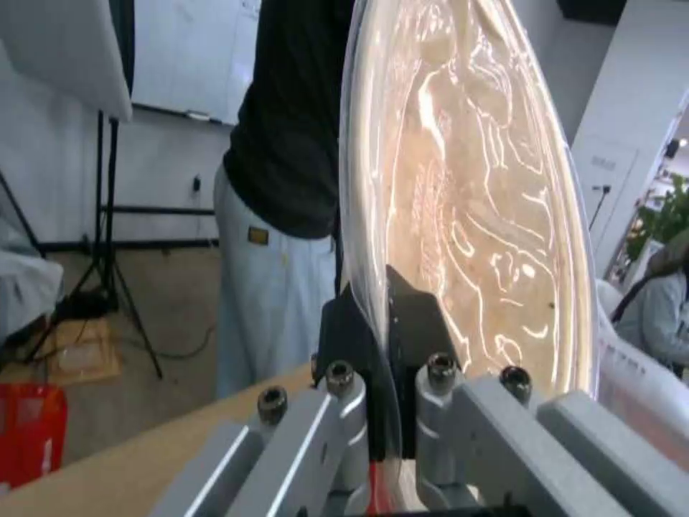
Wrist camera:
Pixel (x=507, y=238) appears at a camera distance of 0.186 metres.
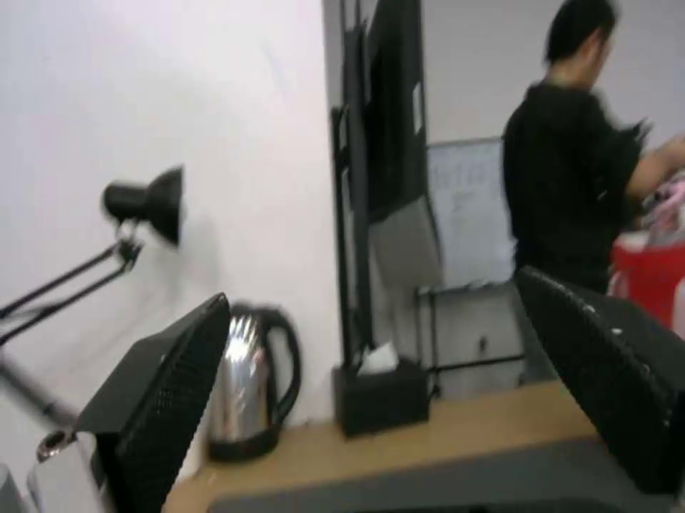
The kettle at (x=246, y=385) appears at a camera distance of 0.686 metres.
